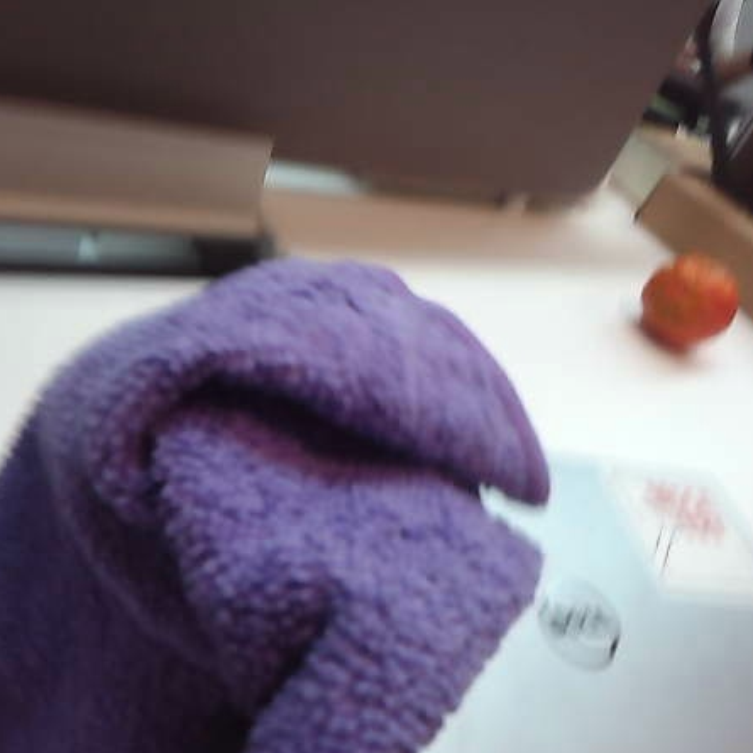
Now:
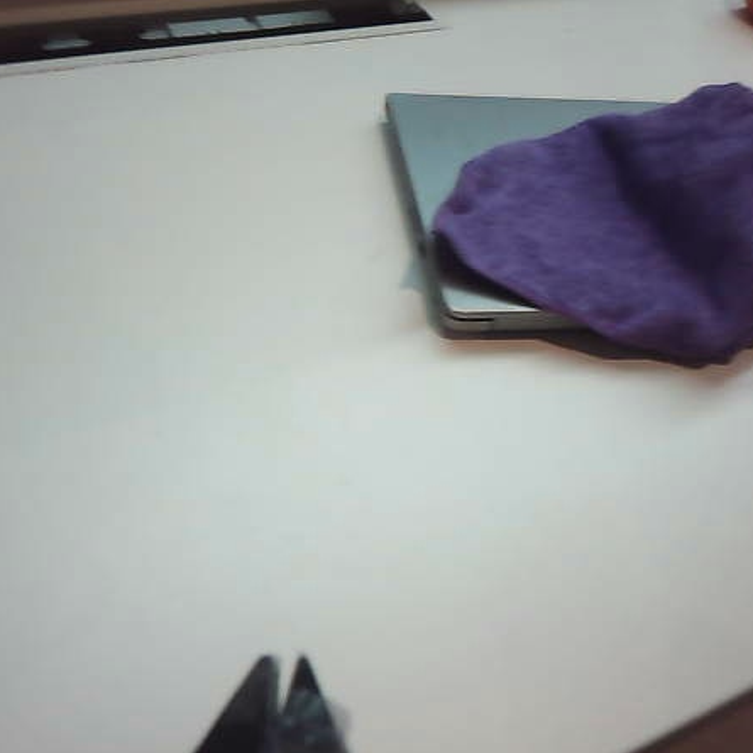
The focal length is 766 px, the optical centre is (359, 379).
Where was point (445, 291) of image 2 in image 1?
out of view
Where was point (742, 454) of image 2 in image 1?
out of view
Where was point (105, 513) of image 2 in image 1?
out of view
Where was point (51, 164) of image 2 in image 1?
out of view
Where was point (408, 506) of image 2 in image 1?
out of view
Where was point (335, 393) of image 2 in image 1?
out of view
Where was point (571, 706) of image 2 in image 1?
out of view
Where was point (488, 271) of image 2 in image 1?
out of view
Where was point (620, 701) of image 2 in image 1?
out of view
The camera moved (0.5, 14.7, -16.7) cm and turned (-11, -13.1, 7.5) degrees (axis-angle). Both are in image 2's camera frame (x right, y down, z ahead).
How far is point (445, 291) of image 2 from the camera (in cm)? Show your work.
Same point in image 1: out of view, so can't triangulate
Estimated depth ~ 42.7 cm
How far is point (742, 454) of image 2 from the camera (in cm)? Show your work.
Same point in image 1: out of view, so can't triangulate
Estimated depth ~ 39.7 cm
